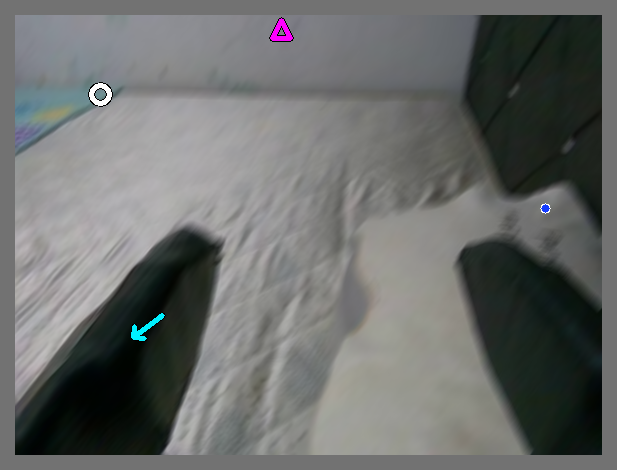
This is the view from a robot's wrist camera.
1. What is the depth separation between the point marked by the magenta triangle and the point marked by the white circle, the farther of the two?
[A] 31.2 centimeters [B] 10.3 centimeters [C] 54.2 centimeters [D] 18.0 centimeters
[D] 18.0 centimeters
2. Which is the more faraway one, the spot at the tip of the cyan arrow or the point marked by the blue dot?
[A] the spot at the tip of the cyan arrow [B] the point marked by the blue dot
[B] the point marked by the blue dot
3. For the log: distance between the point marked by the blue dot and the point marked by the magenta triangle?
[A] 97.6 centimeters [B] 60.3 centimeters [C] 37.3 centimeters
[A] 97.6 centimeters
